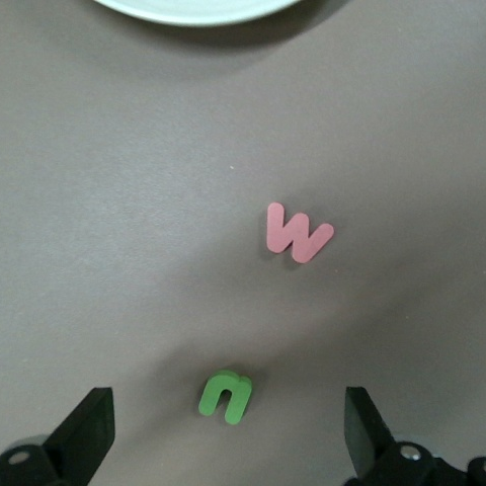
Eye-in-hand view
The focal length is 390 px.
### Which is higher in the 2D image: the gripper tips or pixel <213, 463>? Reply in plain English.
In the 2D image, the gripper tips appear higher than pixel <213, 463>.

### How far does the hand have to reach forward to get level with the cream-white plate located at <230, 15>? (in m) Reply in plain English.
The cream-white plate located at <230, 15>: 0.026 meters.

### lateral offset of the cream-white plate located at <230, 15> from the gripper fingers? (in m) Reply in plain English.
0.001 meters left.

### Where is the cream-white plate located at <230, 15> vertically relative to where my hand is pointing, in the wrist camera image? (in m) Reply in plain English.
0.165 meters up in the wrist view.

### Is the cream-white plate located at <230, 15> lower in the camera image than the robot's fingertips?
No.

